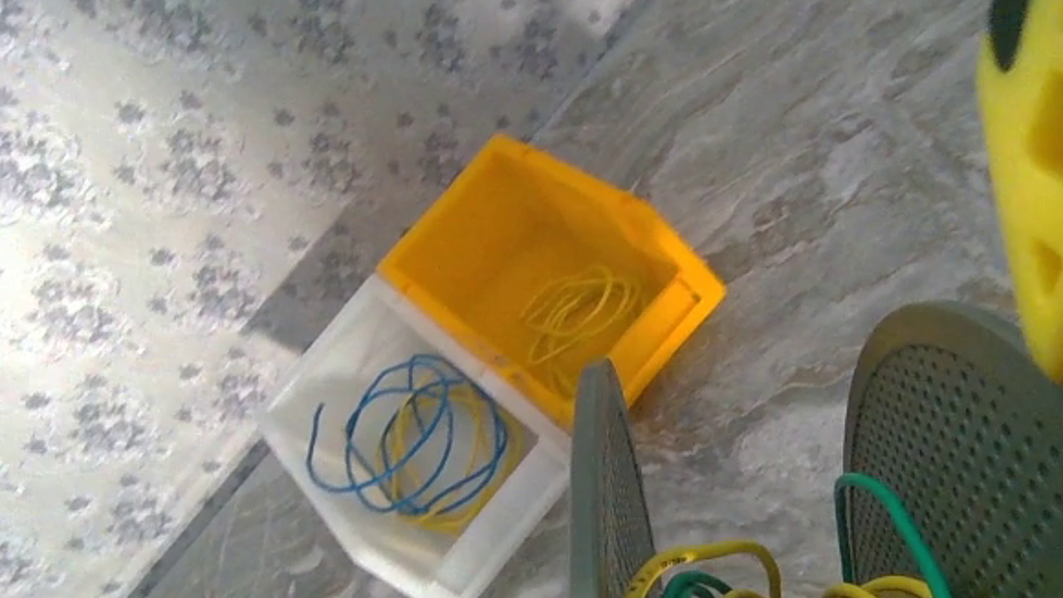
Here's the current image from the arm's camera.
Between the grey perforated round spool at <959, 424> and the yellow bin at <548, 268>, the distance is 0.401 m.
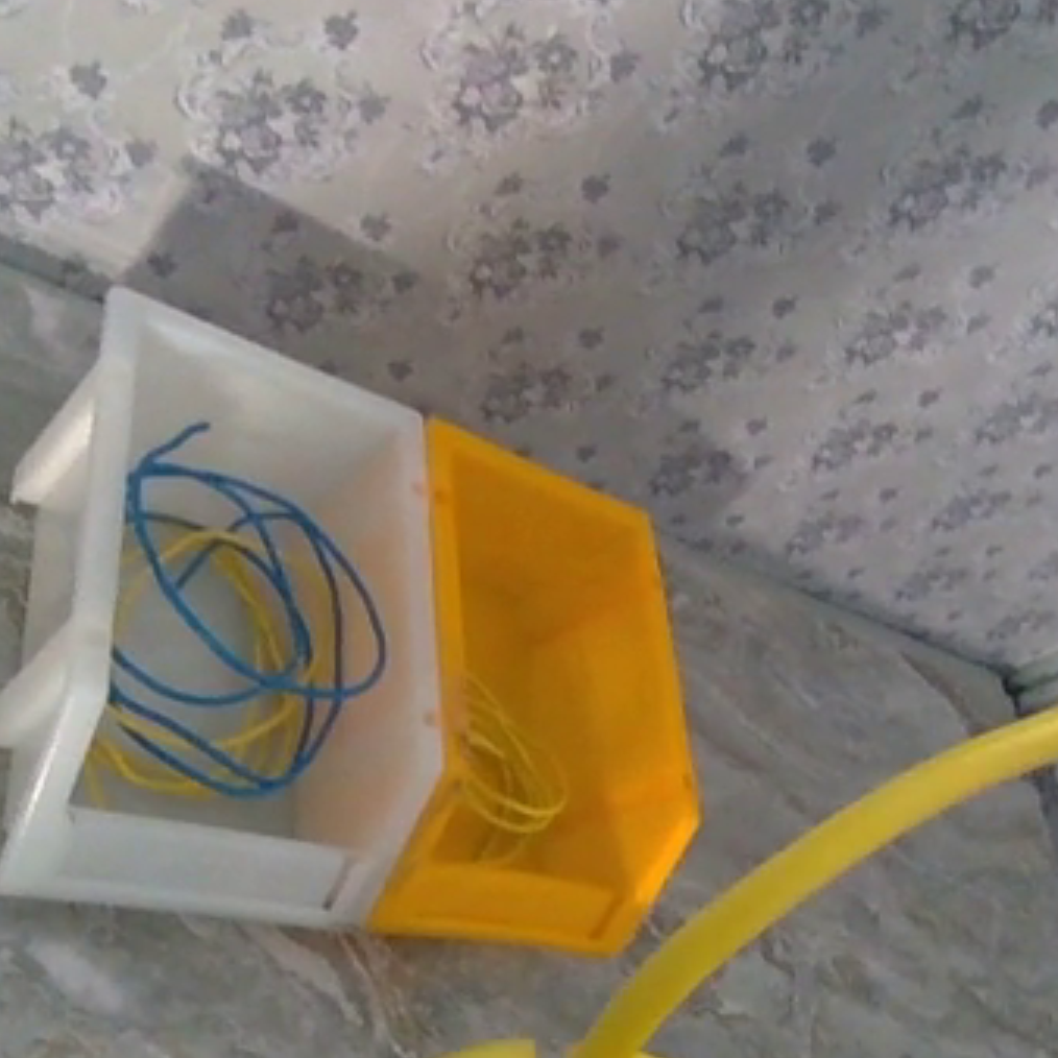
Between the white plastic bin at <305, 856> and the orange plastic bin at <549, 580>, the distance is 0.198 m.
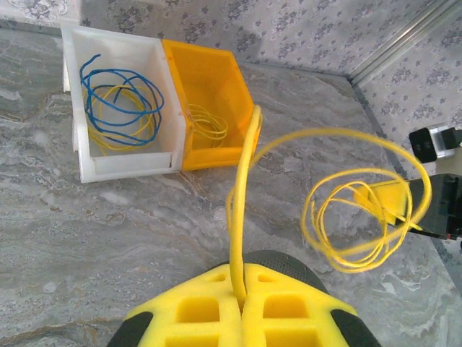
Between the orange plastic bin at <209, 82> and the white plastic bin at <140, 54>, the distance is 0.134 m.
